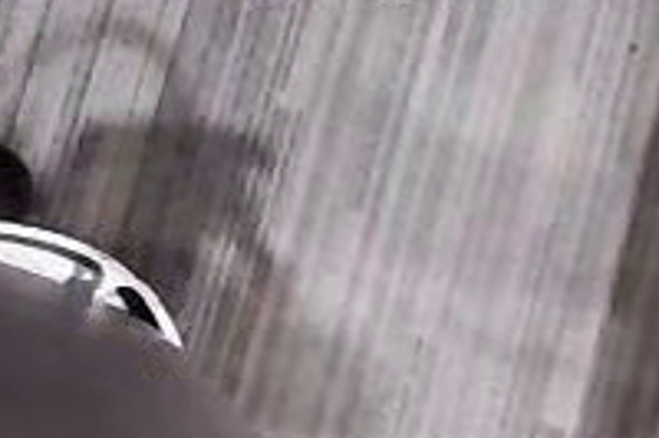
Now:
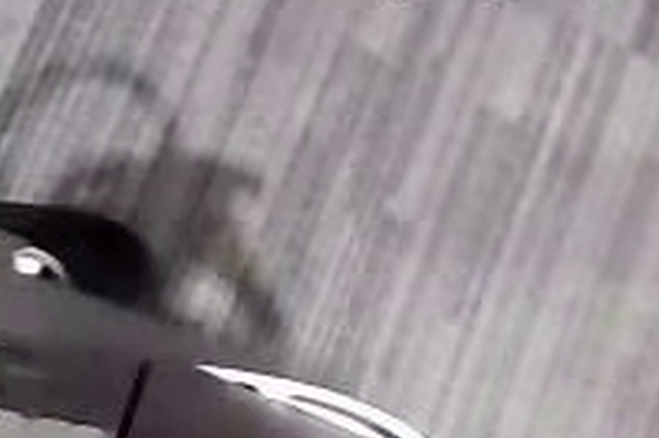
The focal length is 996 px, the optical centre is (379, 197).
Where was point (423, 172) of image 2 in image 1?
[310, 60]
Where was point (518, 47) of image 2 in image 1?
out of view
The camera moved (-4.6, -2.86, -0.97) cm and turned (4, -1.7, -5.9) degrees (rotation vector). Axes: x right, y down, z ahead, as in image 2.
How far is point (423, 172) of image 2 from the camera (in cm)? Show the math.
Same point in image 1: (310, 60)
Lens distortion: small
Corrected for the turn = (310, 60) rotated by (-4, 1.7, 5.9) degrees = (351, 126)
Disparity in x = 351 − 423 = -72 px
Pixels from centre = 351 − 379 = -28 px
Depth = (focal length × move right − pixels from centre × move ahead) ÷ disparity = (996 × (-4.6) − (-28) × (-0.97)) ÷ (-72) = (-4581.6 − 27.16) ÷ (-72) = -4608.76 ÷ (-72) = 64.0 cm
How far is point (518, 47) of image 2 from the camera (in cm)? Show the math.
Same point in image 1: out of view, so can't triangulate
Depth by eye ≈ 65.9 cm
